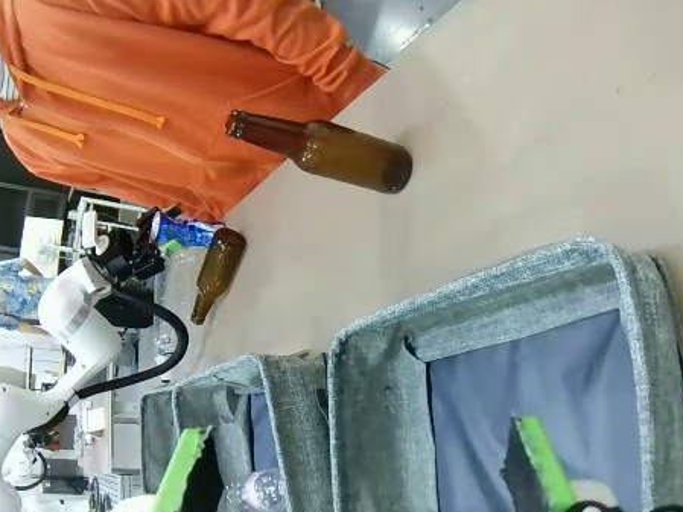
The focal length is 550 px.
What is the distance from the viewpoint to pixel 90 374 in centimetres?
96.7

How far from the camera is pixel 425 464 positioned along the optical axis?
0.465 m

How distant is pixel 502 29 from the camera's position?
0.470 meters

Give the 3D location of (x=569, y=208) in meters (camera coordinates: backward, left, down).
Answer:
(-0.390, -0.173, -0.037)

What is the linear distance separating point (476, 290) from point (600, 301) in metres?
0.087

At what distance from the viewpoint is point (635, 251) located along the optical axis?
13.33 inches

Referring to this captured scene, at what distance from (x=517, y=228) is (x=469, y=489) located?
0.726 feet

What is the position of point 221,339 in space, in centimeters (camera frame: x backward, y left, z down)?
(-93.4, 21.0, 14.5)

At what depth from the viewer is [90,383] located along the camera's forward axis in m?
0.987

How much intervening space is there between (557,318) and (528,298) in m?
0.027

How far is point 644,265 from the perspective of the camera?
289mm

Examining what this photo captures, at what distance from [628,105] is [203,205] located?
2.721 ft

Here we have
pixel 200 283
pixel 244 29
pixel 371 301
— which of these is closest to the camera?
pixel 371 301

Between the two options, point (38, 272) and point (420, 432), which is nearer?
point (420, 432)

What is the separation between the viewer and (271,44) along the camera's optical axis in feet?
2.544

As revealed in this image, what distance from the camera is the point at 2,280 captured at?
4.123 m

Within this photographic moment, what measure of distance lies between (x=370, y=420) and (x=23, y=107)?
29.71 inches

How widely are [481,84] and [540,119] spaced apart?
8.6 centimetres

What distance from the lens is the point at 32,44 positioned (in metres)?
0.707

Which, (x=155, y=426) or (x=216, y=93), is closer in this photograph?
(x=216, y=93)

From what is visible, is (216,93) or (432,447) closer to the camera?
(432,447)

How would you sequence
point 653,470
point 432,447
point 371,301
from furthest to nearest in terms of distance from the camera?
1. point 371,301
2. point 432,447
3. point 653,470

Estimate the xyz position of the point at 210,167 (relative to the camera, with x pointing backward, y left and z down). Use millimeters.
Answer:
(-924, 226, -154)
